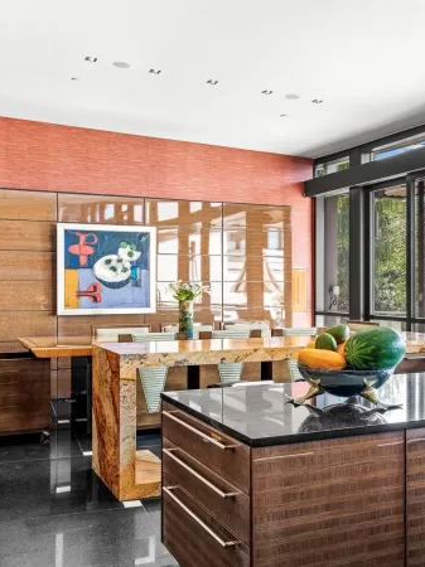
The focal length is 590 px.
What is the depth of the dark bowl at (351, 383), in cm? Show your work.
Edges: (298, 368), (393, 372)
Actual size ≈ 32.6 cm
Size in the image = √((393 − 298)² + (372 − 368)²) = 95 px
Depth = focal length × actual size / size in the image = 590 × 32.6 / 95 = 202.5 cm
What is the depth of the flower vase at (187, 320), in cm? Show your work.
Edges: (186, 300), (186, 339)
Actual size ≈ 36.3 cm
Size in the image = 339 − 300 = 39 px
Depth = focal length × actual size / size in the image = 590 × 36.3 / 39 = 549.2 cm
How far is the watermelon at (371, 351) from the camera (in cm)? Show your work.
Edges: (344, 348), (405, 348)
Actual size ≈ 20.6 cm
Size in the image = 405 − 344 = 61 px
Depth = focal length × actual size / size in the image = 590 × 20.6 / 61 = 199.2 cm
